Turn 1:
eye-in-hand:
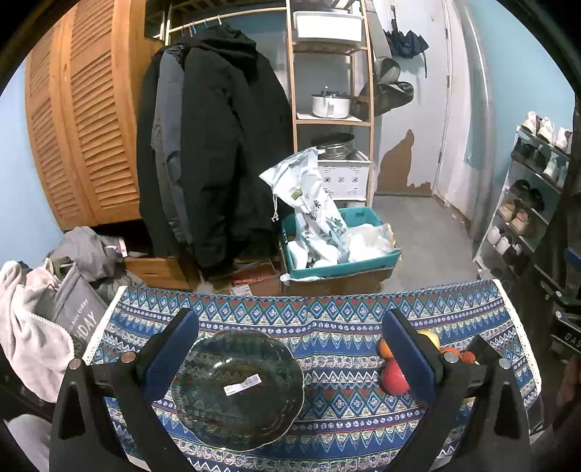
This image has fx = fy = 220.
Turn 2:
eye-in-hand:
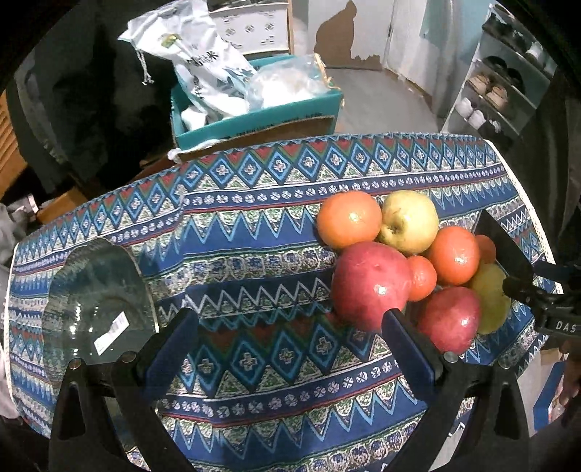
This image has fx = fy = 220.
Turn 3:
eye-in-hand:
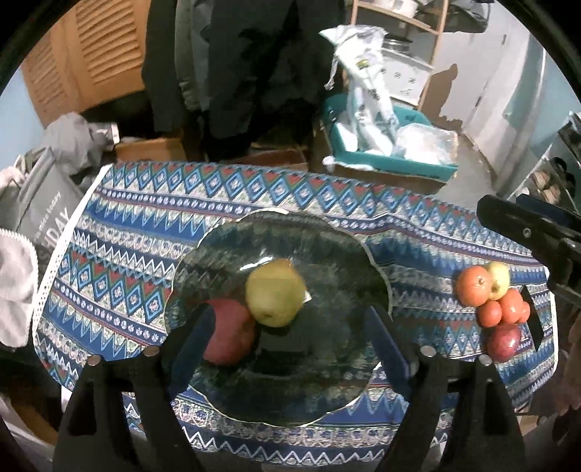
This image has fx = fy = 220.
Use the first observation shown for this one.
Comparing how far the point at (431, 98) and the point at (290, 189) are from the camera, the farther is the point at (431, 98).
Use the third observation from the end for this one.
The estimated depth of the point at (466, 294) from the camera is 17.7 in.
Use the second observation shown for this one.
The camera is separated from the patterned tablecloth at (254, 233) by 8.8 in.
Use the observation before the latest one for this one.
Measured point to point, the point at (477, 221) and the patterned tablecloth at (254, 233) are 12.5 in apart.
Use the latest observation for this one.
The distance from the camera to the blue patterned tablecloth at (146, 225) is 11.9 in.
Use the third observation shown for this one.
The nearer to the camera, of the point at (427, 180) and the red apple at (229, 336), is the red apple at (229, 336).
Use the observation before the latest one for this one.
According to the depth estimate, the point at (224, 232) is 8.5 in from the camera.
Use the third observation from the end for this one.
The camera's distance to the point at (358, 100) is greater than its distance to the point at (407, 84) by 5.9 in.
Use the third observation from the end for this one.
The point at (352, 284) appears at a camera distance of 26.6 in.
